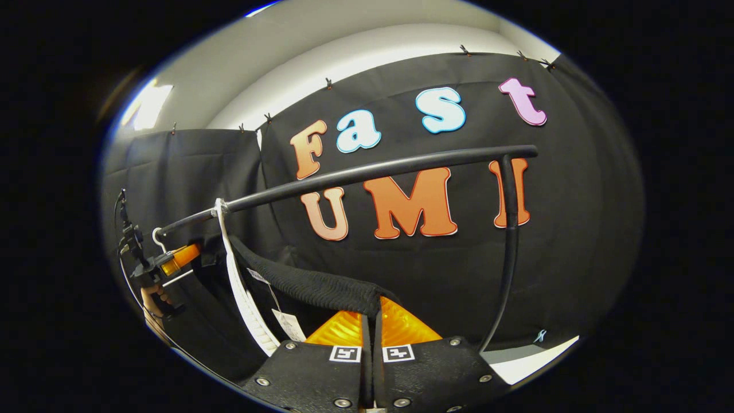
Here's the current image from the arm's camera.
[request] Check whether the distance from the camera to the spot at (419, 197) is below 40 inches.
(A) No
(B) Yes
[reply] (B)
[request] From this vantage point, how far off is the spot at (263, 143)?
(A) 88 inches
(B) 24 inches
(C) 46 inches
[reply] (C)
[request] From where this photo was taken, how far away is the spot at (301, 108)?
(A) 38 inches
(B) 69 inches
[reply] (A)
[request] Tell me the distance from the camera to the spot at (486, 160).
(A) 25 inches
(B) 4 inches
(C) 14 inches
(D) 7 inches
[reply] (D)
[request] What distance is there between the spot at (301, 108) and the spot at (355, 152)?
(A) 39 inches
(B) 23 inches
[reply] (B)
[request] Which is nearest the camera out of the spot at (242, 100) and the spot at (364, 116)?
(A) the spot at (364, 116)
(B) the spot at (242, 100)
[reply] (A)
